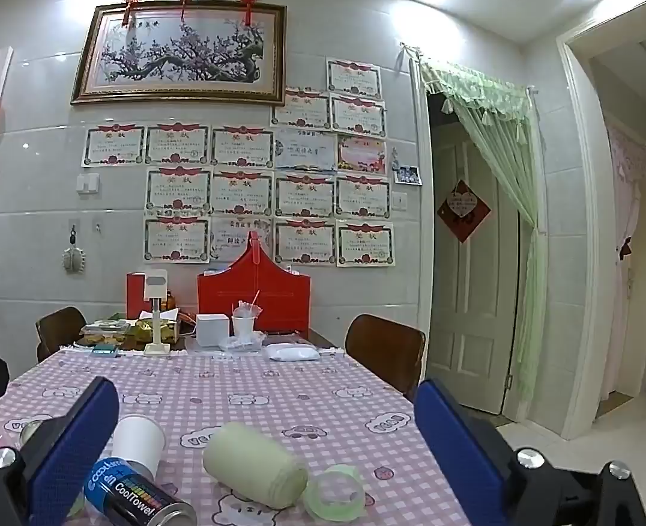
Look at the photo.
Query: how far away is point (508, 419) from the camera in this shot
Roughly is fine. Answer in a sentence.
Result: Its depth is about 2.1 m.
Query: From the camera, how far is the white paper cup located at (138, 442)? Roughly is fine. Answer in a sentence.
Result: It's roughly 0.4 m from the lens.
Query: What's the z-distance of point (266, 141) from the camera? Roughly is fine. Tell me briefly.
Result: 1.5 m or so.
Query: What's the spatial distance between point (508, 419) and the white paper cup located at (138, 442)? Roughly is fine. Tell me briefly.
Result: Best guess: 2.4 m.
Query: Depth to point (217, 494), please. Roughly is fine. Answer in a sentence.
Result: The camera is 0.4 m from point (217, 494).
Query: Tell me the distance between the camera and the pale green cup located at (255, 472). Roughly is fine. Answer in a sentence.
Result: The camera is 0.3 m from the pale green cup located at (255, 472).
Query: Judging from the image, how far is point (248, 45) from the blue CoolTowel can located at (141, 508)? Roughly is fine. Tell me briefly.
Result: Around 1.8 m, point to point.
